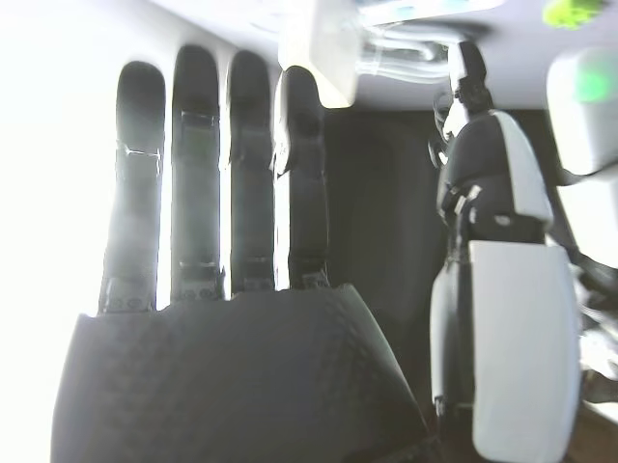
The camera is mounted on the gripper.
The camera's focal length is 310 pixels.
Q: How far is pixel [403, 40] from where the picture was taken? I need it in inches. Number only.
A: 12.5
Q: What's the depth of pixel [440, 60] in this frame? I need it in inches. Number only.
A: 13.6
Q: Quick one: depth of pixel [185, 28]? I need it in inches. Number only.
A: 14.6
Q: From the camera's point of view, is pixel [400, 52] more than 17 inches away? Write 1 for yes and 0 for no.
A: 0
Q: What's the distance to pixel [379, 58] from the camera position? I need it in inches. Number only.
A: 13.4
